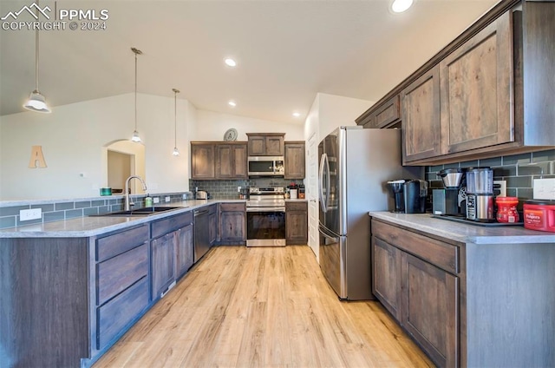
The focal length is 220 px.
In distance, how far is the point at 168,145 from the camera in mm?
4559

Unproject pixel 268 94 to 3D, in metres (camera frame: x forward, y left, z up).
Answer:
(3.62, 0.15, 1.46)

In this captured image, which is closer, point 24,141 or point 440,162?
point 440,162

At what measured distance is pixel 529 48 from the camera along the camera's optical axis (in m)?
1.11

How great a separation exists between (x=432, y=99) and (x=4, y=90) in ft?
22.2

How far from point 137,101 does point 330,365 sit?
17.6ft

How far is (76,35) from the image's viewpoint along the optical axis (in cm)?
274

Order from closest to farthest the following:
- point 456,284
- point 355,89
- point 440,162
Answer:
point 456,284, point 440,162, point 355,89

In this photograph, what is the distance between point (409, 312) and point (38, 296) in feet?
8.00

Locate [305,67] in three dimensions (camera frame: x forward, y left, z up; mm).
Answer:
(2682, -339, 1401)

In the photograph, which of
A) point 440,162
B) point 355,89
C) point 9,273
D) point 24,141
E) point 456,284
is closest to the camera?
point 456,284

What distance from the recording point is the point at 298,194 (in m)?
4.71

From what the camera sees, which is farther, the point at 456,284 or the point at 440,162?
the point at 440,162

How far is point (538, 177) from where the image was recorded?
1337 millimetres

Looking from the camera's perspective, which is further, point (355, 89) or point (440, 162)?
point (355, 89)

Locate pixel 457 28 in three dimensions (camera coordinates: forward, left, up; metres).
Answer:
(1.77, -1.43, 1.23)

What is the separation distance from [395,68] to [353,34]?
2.32ft

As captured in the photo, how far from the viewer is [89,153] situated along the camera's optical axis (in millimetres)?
4859

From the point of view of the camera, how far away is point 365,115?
288 centimetres

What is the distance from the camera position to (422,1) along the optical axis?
157cm

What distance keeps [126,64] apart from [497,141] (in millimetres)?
4443

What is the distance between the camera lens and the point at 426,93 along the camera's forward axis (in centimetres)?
179

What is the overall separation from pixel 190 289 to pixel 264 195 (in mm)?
2638
